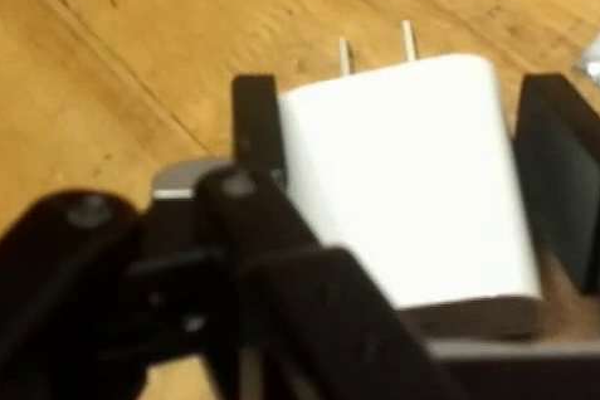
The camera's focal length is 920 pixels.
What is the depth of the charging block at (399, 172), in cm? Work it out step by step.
True size ~ 4.3 cm
Edges: (378, 69), (428, 307)
Apparent size = sqrt((428 - 378)**2 + (307 - 69)**2) = 243 px
Depth = focal length * true size / apparent size = 920 * 4.3 / 243 = 16.3 cm
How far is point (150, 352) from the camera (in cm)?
11.8
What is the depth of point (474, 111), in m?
0.158
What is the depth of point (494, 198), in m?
0.152
